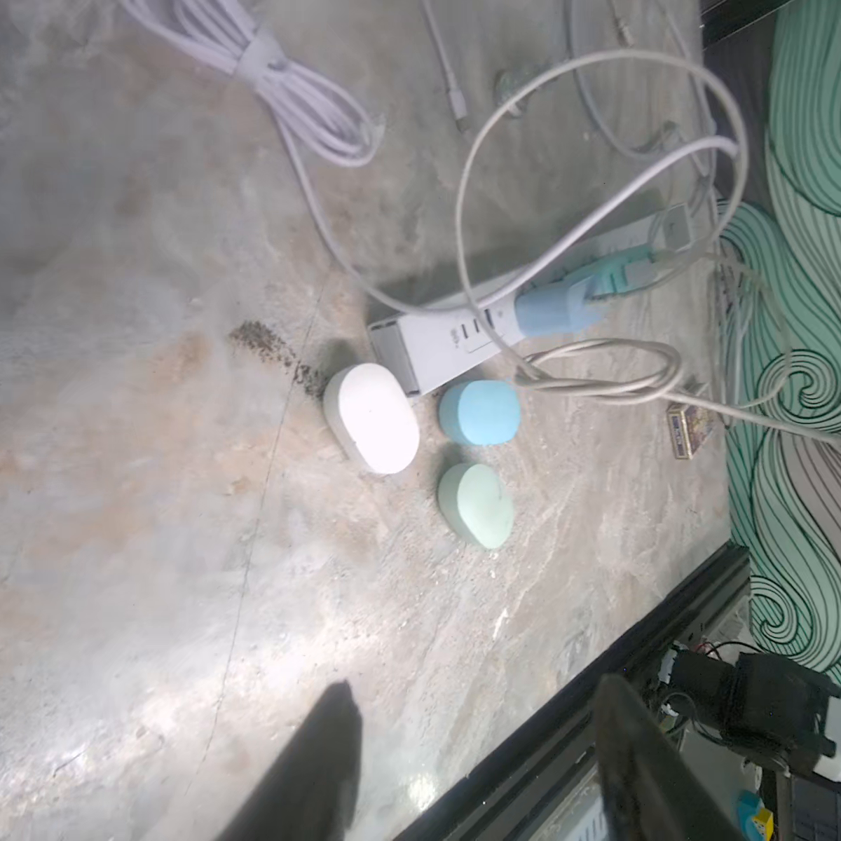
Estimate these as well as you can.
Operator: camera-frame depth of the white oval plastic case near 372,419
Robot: That's 9.9 inches.
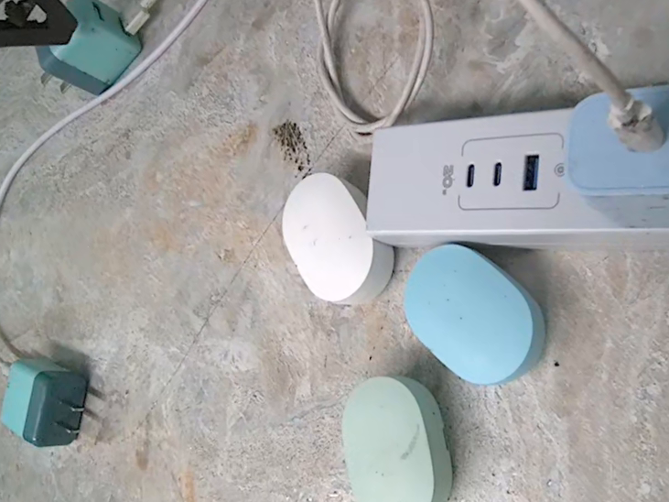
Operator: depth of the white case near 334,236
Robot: That's 10.6 inches.
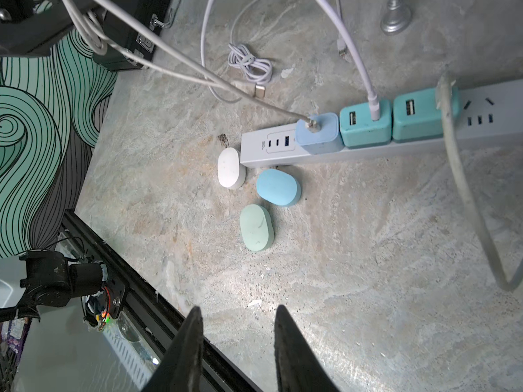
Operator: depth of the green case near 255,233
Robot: That's 11.6 inches.
